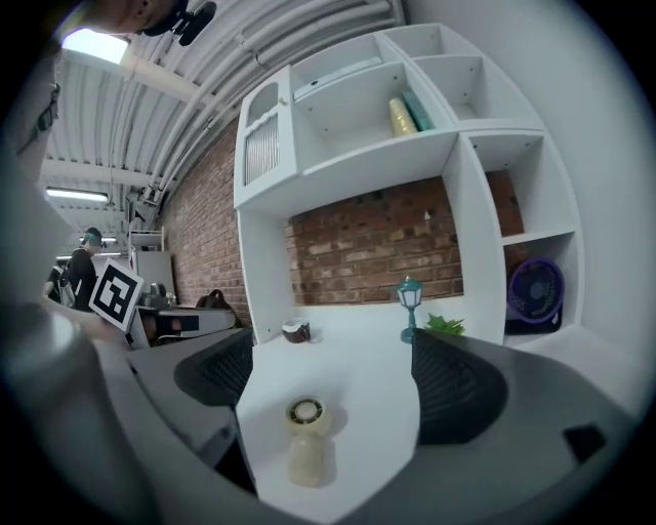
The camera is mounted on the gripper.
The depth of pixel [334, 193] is 544 millimeters.
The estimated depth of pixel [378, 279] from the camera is 631 millimeters.
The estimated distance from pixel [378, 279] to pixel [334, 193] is 388 millimeters.
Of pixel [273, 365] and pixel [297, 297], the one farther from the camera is pixel [297, 297].
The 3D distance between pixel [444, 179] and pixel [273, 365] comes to 790 millimeters.
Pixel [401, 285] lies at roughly 407 millimeters from the camera.
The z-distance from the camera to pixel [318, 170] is 383 millimeters.
